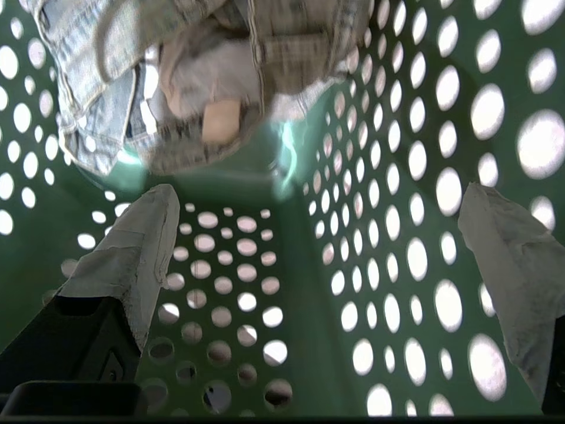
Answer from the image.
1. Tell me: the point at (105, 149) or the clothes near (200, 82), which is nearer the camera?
The clothes near (200, 82) are closest.
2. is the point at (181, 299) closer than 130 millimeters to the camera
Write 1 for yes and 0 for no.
0
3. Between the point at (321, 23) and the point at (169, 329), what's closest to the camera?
The point at (321, 23).
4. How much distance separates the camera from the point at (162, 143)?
About 311 millimeters.
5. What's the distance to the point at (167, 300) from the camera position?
Depth: 299 millimeters.
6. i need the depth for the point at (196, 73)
The point at (196, 73) sits about 268 millimeters away.
